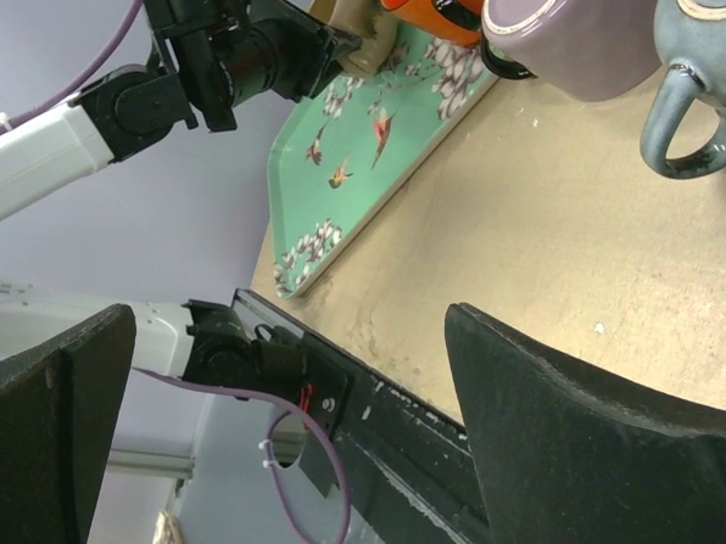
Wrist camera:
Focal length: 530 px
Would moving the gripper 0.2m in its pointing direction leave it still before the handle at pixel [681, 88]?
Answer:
no
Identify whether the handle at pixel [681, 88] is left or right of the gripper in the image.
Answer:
right
